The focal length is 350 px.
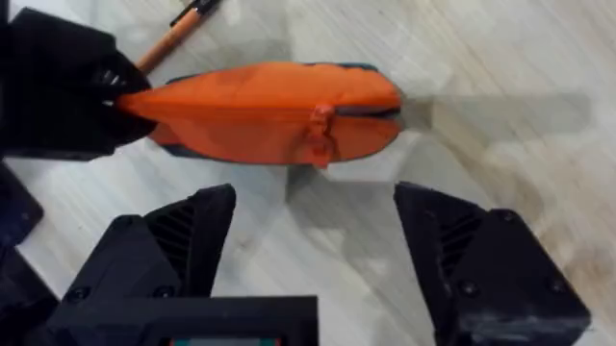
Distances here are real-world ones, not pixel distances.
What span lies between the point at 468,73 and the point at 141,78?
262 mm

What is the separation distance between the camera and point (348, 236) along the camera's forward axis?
1.094 feet

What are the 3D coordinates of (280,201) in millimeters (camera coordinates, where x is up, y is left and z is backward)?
(-33, 31, -343)

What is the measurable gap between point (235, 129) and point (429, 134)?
16.4 centimetres

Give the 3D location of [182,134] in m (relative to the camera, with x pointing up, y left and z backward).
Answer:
(0.028, 0.109, -0.294)

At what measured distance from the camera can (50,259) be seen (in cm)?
42.0

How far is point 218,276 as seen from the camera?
0.372 meters

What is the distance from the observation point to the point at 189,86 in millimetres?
253

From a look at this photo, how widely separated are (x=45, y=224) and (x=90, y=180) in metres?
0.090

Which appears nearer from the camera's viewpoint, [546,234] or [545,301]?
[545,301]

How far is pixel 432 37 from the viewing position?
0.291 meters

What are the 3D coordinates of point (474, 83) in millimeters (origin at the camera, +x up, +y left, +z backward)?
(70, -133, -289)

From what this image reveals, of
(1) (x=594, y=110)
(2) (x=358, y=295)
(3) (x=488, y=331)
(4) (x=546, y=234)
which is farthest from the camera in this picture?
(2) (x=358, y=295)

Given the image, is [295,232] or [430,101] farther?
[295,232]

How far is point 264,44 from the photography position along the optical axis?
0.323 meters

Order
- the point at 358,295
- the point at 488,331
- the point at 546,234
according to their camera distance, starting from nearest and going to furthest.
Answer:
the point at 488,331
the point at 546,234
the point at 358,295

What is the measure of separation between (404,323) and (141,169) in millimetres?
309

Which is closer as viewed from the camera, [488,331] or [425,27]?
[488,331]

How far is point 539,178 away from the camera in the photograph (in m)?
0.289

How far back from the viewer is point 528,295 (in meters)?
0.103

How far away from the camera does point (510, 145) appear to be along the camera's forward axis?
0.953 ft

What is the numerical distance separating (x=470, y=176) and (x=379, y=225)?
0.089m

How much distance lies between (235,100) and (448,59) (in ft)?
0.583
